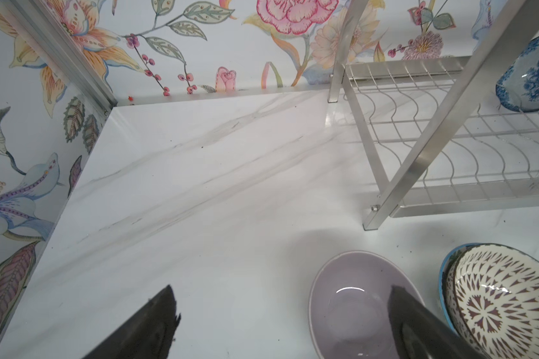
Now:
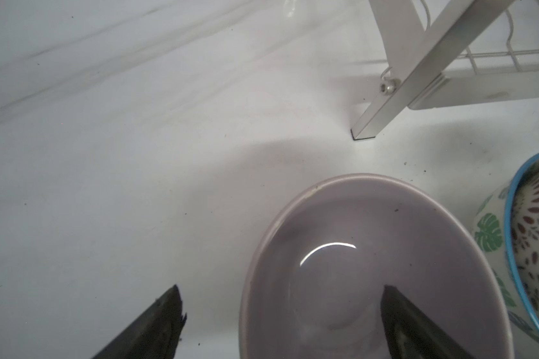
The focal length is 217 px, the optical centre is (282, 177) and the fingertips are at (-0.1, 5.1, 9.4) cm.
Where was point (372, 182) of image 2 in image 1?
[365, 255]
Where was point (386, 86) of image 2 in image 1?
[373, 208]
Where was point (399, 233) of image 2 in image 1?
[385, 284]
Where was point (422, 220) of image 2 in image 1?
[395, 278]
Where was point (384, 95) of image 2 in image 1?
[373, 211]
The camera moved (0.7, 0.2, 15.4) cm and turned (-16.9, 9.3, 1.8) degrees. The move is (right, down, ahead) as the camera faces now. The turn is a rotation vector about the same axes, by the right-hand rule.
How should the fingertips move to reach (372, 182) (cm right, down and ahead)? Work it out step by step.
Same point in image 1: (365, 255)
Lens distortion: small
With the camera's turn undone = (365, 255) rotated by (16.9, -9.3, -1.8) degrees = (324, 184)
Disparity in x = 324 - 372 = -48 px
Pixels from centre = 324 - 282 = 42 px
Depth = (focal length × move right - pixels from centre × move ahead) / disparity = (217 × 0.7 - 42 × 15.4) / (-48) = (151.9 - 646.8) / (-48) = -494.9 / (-48) = 10.3 cm
Right of the camera = (x - centre x) × depth / focal length = (372 - 282) × 10.3 / 217 = 4.3 cm
Down from the camera = (y - centre y) × depth / focal length = (182 - 177) × 10.3 / 217 = 0.2 cm
From the fingertips = (right, down, depth) - fingertips = (4.3, 0.2, 10.3) - (-0.1, 5.1, 9.4) = (4.4, -4.9, 0.9) cm
Between the fingers? no
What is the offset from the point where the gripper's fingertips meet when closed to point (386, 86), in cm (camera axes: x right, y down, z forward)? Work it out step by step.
Same point in image 1: (373, 208)
Lens distortion: small, but non-square pixels can throw off triangulation
Estimated depth ≈ 12.7 cm
Right of the camera ≈ 6.1 cm
Down from the camera ≈ -5.0 cm
From the fingertips = (right, down, depth) - fingertips = (6.1, -5.0, 12.7) - (-0.1, 5.1, 9.4) = (6.2, -10.1, 3.3) cm
Between the fingers? no
